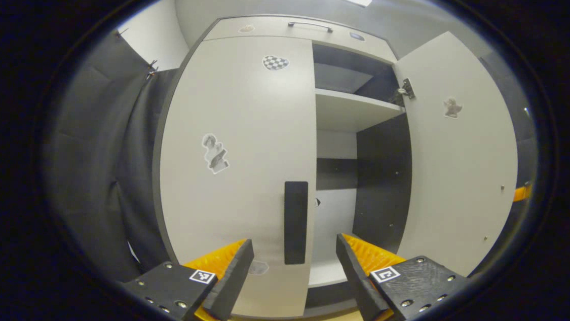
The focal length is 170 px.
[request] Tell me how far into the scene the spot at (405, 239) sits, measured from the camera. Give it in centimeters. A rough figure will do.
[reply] Roughly 28 centimeters from the viewpoint.
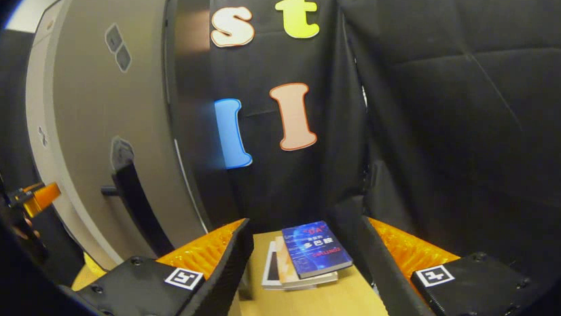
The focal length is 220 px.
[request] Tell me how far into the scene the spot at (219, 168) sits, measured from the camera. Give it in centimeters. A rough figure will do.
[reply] Roughly 58 centimeters from the viewpoint.
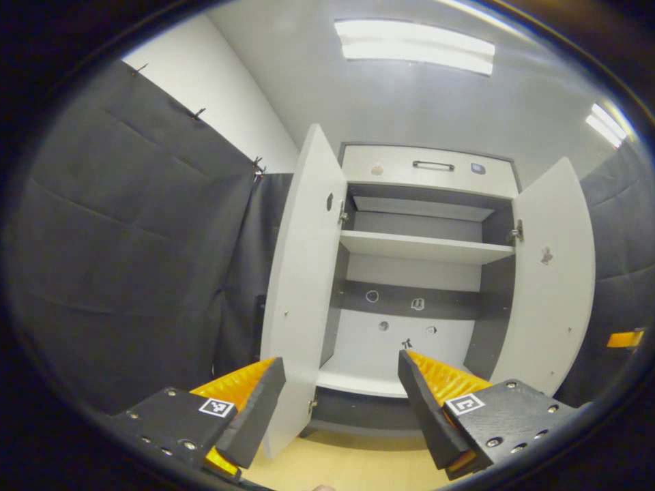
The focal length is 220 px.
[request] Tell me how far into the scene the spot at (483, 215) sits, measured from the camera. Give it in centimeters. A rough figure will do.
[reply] Roughly 27 centimeters from the viewpoint.
